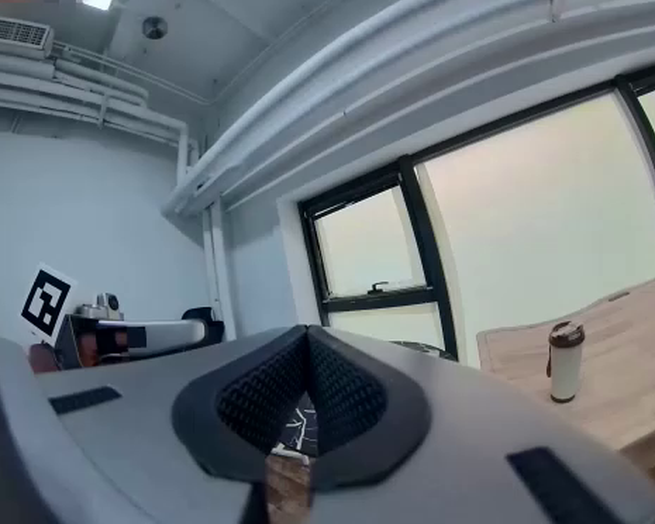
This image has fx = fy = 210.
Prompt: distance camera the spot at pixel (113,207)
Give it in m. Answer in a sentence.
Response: Seen from the camera, the spot at pixel (113,207) lies at a depth of 1.28 m.

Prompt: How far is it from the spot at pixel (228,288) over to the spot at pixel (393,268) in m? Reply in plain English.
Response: Straight-line distance, the spot at pixel (228,288) to the spot at pixel (393,268): 1.33 m.

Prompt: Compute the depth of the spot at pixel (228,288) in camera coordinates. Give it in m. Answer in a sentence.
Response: Seen from the camera, the spot at pixel (228,288) lies at a depth of 1.72 m.

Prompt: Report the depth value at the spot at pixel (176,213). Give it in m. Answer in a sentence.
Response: The spot at pixel (176,213) is at a depth of 1.78 m.

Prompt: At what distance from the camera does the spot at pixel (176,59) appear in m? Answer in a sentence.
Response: The range from the camera to the spot at pixel (176,59) is 1.12 m.

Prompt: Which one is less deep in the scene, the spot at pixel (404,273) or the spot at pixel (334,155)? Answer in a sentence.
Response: Comparing the spot at pixel (404,273) with the spot at pixel (334,155), the nearer to the camera is the spot at pixel (334,155).

